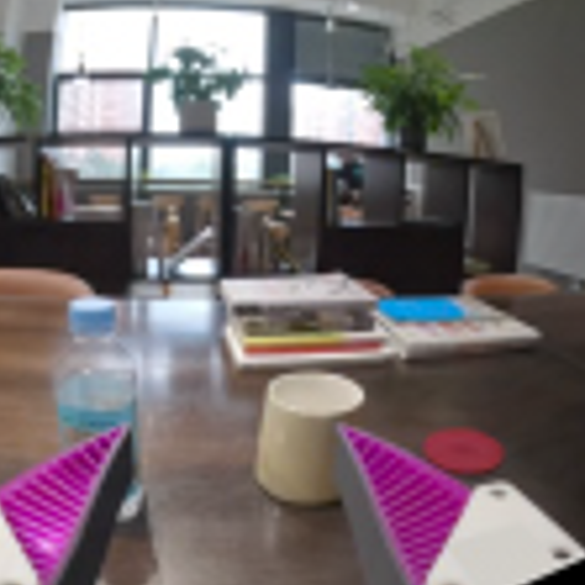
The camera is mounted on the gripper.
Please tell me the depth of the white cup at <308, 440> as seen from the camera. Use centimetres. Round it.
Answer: 34 centimetres
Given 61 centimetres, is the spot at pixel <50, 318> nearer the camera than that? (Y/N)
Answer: N
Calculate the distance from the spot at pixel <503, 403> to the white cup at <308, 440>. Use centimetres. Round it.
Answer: 33 centimetres
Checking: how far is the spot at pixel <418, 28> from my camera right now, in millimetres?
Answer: 5815 millimetres
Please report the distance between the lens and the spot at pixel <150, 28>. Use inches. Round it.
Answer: 212 inches
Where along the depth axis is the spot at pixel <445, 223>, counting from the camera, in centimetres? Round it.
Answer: 205 centimetres
